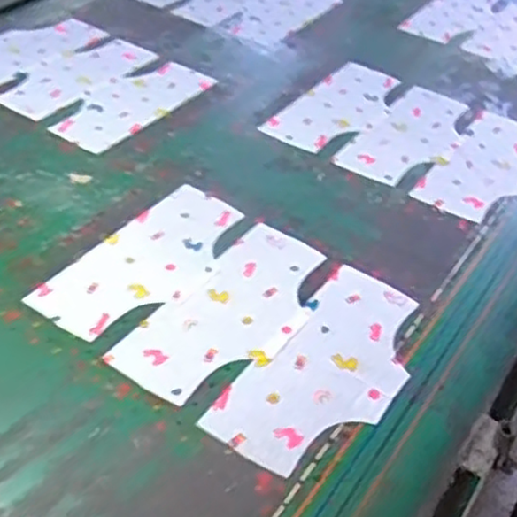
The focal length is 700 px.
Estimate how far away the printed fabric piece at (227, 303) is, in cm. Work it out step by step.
Endpoints: (145, 389), (312, 247)
Physical size ≈ 27.4 cm
Size in pixels = sqrt((312 - 145)^2 + (389 - 247)^2) = 219 px
Distance from the camera = focal length * physical size / size in pixels = 700 * 27.4 / 219 = 87.6 cm
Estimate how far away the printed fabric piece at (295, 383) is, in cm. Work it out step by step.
Endpoints: (405, 295), (250, 460)
Physical size ≈ 26.3 cm
Size in pixels = sqrt((405 - 250)^2 + (460 - 295)^2) = 226 px
Distance from the camera = focal length * physical size / size in pixels = 700 * 26.3 / 226 = 81.5 cm
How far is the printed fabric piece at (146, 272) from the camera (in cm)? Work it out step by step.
Endpoints: (59, 328), (230, 206)
Physical size ≈ 28.0 cm
Size in pixels = sqrt((230 - 59)^2 + (328 - 206)^2) = 210 px
Distance from the camera = focal length * physical size / size in pixels = 700 * 28.0 / 210 = 93.3 cm
